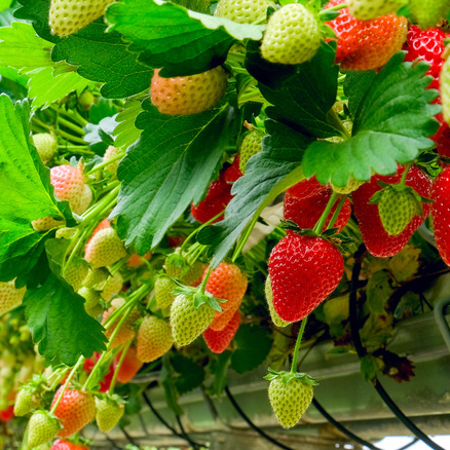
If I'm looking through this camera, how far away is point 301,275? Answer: approximately 46.8 cm
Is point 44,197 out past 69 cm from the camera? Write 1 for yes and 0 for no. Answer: 0
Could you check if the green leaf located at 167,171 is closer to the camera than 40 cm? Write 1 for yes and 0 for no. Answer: 0
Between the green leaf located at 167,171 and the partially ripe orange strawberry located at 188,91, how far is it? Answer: approximately 5.2 cm
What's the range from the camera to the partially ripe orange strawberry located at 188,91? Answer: approximately 43.0 cm
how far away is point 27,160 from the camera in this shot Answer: approximately 53.0 cm
